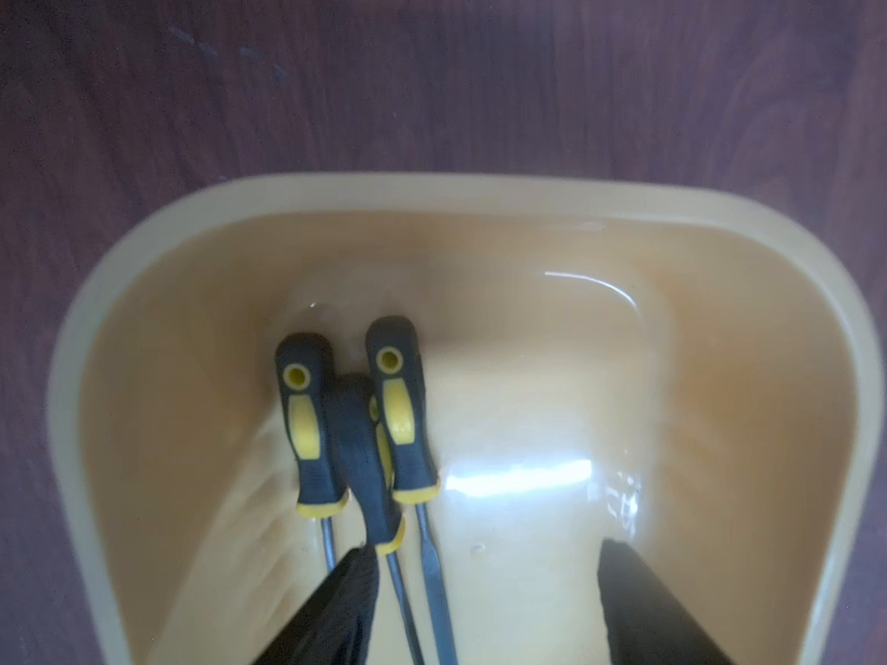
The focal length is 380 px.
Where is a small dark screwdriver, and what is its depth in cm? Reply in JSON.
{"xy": [303, 353], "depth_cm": 12.3}
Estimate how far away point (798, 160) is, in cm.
13.0
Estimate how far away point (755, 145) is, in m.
0.13
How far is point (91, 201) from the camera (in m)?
0.12
